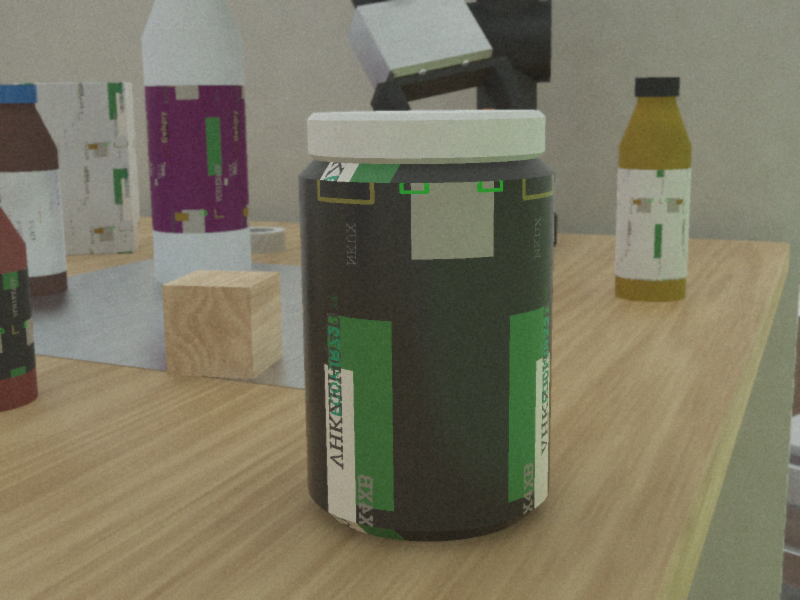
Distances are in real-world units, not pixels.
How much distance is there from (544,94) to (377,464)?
828 mm

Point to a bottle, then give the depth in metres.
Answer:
(653,196), 0.695 metres

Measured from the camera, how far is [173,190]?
77.7 cm

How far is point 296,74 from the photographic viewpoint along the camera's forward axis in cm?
119.6

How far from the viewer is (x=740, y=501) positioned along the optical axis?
3.560 ft

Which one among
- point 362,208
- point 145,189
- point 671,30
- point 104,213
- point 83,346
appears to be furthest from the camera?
point 145,189

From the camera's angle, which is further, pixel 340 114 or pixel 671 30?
pixel 671 30

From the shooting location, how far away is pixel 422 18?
27.95 inches

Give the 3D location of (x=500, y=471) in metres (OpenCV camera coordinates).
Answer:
(0.032, 0.054, 0.325)

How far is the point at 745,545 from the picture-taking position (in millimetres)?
1092

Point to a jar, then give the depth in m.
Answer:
(427,319), 0.309 m

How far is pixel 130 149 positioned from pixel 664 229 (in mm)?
516

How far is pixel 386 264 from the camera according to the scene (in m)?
0.308

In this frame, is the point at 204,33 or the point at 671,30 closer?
the point at 204,33

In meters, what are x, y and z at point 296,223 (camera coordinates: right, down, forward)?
(-0.119, -0.088, 1.188)

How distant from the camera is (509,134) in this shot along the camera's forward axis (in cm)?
31.1

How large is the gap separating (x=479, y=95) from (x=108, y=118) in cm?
33.9

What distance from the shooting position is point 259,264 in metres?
0.887

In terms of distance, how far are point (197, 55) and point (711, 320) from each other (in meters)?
0.410
